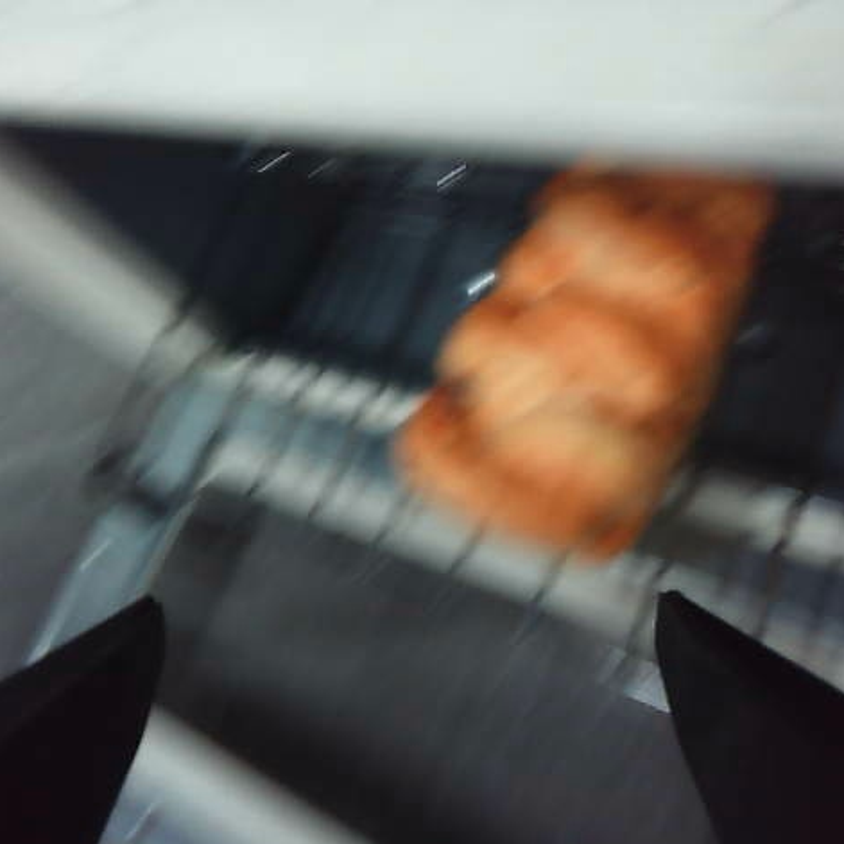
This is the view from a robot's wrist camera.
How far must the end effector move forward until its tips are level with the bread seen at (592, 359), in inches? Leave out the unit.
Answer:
2.0
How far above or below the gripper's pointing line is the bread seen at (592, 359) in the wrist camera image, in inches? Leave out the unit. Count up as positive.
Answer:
1.0
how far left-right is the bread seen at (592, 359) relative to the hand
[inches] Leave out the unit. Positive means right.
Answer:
1.4
